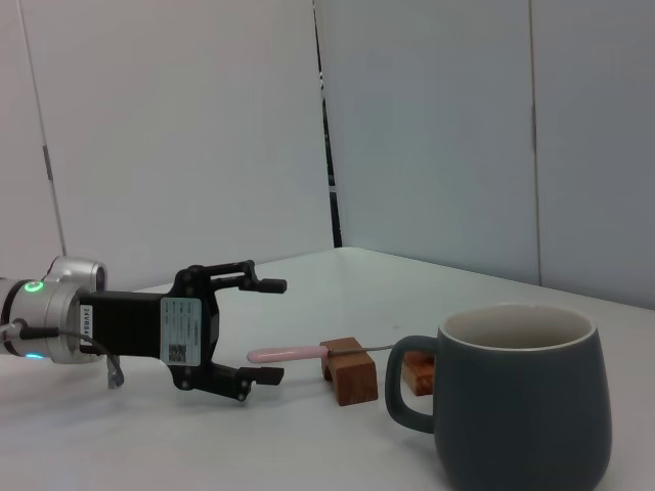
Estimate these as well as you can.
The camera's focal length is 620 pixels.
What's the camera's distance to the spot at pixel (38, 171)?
Roughly 80 cm.
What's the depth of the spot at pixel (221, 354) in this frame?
Roughly 58 cm.
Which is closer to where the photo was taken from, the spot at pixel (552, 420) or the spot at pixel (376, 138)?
The spot at pixel (552, 420).
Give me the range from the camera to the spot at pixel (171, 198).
Roughly 89 cm.
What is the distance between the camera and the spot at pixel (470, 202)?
Roughly 79 cm.
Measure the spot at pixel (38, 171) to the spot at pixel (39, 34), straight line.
Roughly 17 cm.
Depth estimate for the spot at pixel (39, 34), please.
Roughly 78 cm.
